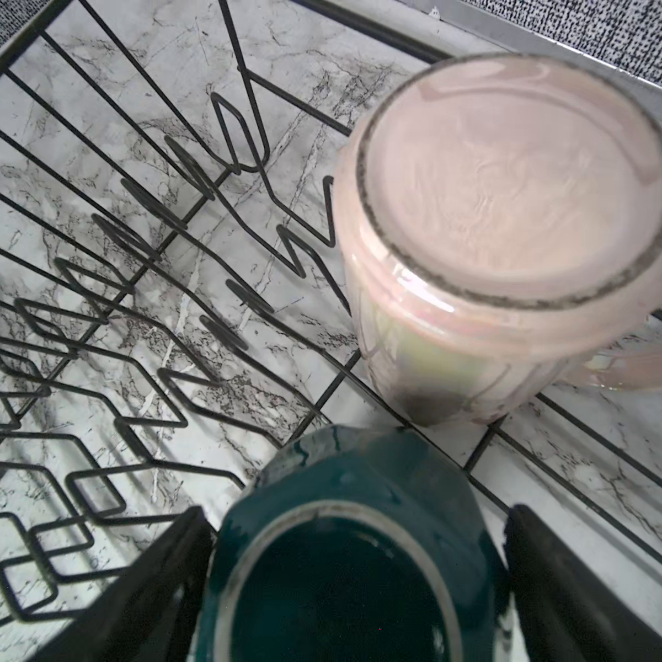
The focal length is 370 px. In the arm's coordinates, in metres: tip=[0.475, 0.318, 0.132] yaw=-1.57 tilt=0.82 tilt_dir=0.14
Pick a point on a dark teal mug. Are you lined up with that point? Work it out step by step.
Dark teal mug: at (343, 574)
Where the gripper would land if it went straight down: (358, 532)
Gap right in the image ≈ 0.001 m
Gap up in the image ≈ -0.003 m
Image right, in the arm's axes = (cos(yaw), sin(yaw)) = (cos(-1.57), sin(-1.57)) = (0.001, -1.000)
Image up, in the arm's axes = (-sin(yaw), cos(yaw)) = (1.000, 0.001)
Move = gap right × image right + gap up × image up = 0.001 × (0.001, -1.000) + (-0.003) × (1.000, 0.001) = (-0.003, -0.001) m
New position = tip + move = (0.475, 0.318) + (-0.003, -0.001) = (0.472, 0.317) m
Length of the move = √((-0.003)² + (-0.001)²) = 0.003 m
Lined up (within 0.02 m)? 0.003 < 0.02, so yes
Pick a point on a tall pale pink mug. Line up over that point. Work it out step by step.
Tall pale pink mug: at (498, 230)
Where the gripper would land if it went straight down: (358, 532)
Gap right in the image ≈ 0.036 m
Gap up in the image ≈ 0.061 m
Image right, in the arm's axes = (cos(yaw), sin(yaw)) = (cos(-1.57), sin(-1.57)) = (0.001, -1.000)
Image up, in the arm's axes = (-sin(yaw), cos(yaw)) = (1.000, 0.001)
Move = gap right × image right + gap up × image up = 0.036 × (0.001, -1.000) + 0.061 × (1.000, 0.001) = (0.061, -0.036) m
New position = tip + move = (0.475, 0.318) + (0.061, -0.036) = (0.536, 0.282) m
Length of the move = √(0.061² + (-0.036)²) = 0.071 m
Lined up already (within 0.02 m)? 0.071 ≥ 0.02, so no
